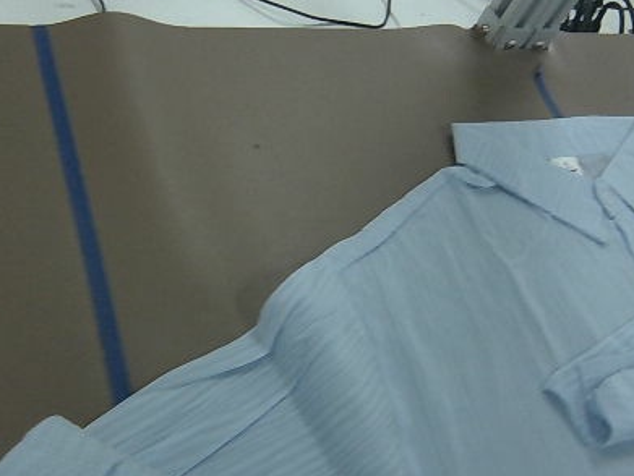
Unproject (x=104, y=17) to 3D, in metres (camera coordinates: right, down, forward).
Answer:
(-0.144, -0.151, 0.505)

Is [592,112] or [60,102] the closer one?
[60,102]

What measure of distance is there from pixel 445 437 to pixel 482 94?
308 millimetres

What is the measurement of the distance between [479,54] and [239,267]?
32.8 cm

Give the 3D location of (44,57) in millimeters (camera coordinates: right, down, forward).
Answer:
(-174, -115, 473)

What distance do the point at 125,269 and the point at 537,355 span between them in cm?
25.0

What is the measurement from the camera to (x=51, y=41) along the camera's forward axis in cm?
48.2

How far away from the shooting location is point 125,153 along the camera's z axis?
449 mm

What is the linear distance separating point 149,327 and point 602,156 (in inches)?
15.82

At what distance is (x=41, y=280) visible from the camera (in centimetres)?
38.1

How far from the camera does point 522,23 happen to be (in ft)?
2.079

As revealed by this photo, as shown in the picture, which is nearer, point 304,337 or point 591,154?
point 304,337

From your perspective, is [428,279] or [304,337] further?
[428,279]

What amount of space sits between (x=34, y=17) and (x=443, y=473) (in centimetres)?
50.6

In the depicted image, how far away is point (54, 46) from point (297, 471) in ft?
1.014

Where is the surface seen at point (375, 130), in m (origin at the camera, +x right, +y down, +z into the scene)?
(0.041, -0.077, 0.538)

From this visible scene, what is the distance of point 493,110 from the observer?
601 mm

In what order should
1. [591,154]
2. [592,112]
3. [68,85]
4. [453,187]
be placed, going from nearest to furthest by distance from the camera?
1. [68,85]
2. [453,187]
3. [591,154]
4. [592,112]

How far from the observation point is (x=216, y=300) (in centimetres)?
41.0

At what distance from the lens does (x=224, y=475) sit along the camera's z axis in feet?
1.164

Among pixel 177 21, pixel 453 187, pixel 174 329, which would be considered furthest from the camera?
pixel 177 21

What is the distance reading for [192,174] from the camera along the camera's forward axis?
45.7 cm

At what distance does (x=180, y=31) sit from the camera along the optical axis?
0.531 metres
